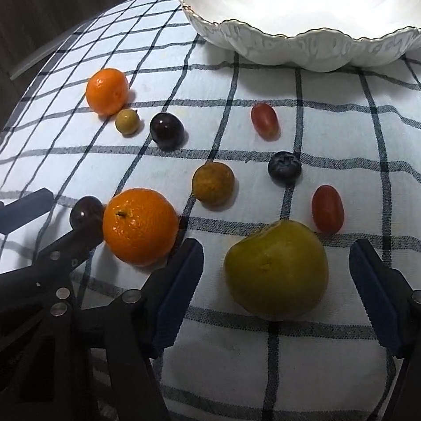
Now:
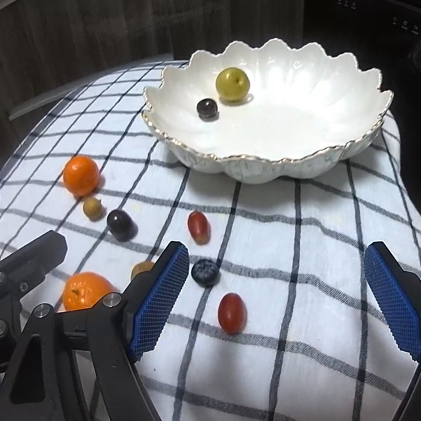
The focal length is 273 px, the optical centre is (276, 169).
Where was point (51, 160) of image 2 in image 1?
[67, 90]
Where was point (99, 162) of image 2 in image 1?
[127, 76]
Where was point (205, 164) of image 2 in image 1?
[270, 46]
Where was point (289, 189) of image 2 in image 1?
[354, 81]
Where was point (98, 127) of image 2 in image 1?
[118, 48]
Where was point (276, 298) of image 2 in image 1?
[371, 190]
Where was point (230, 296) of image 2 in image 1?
[325, 189]
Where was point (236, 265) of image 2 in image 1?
[317, 157]
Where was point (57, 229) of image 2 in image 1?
[83, 157]
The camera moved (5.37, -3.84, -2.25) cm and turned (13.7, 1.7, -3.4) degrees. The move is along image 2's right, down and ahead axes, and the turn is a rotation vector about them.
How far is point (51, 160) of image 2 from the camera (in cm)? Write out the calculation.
Same point in image 1: (67, 90)
Lens distortion: too large to triangulate
Estimated depth ≈ 28.9 cm
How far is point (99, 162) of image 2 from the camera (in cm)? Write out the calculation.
Same point in image 1: (127, 76)
Lens distortion: too large to triangulate
Estimated depth ≈ 29.2 cm
